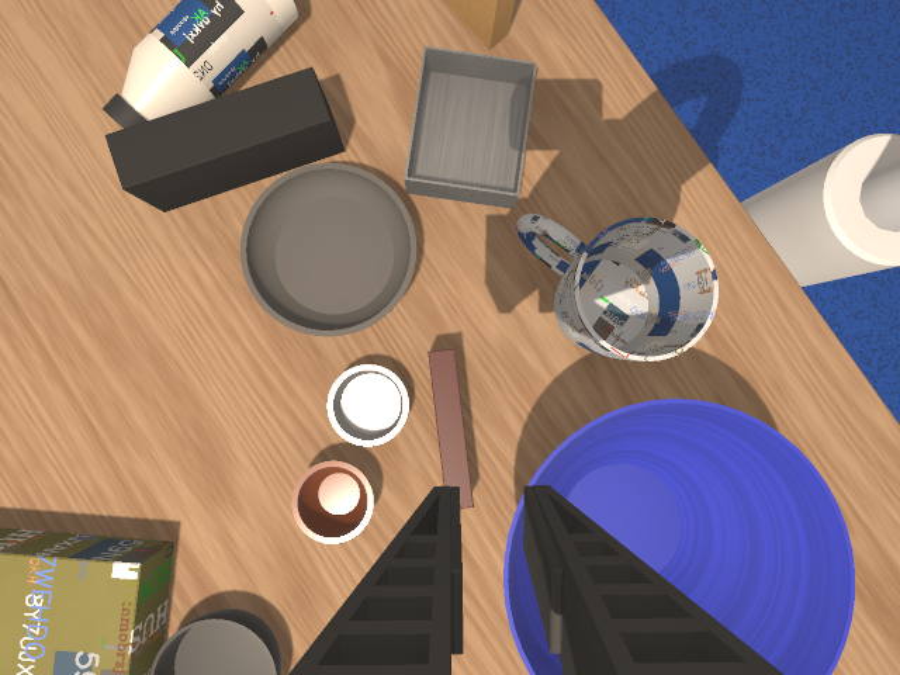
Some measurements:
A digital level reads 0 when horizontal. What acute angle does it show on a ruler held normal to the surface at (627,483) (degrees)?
90 deg
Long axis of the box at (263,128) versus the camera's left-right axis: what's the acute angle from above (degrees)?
20 deg
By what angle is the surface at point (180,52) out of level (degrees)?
23 deg
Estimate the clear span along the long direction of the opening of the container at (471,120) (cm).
8.6 centimeters
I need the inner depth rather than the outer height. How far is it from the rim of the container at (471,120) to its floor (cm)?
2.5 centimeters
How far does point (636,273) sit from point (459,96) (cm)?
17.3 centimeters
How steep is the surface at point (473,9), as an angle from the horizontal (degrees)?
90 deg
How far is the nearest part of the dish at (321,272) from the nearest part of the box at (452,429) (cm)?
3.5 centimeters
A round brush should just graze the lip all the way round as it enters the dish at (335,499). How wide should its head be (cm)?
4.4 centimeters
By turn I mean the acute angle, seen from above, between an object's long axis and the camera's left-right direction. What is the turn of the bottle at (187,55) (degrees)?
48 deg
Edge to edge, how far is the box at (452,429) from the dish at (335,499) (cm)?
4.4 centimeters
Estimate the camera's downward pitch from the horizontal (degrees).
87 deg
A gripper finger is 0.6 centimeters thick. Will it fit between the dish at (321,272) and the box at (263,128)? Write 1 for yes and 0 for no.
1
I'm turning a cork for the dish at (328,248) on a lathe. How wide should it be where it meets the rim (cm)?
10.4 centimeters
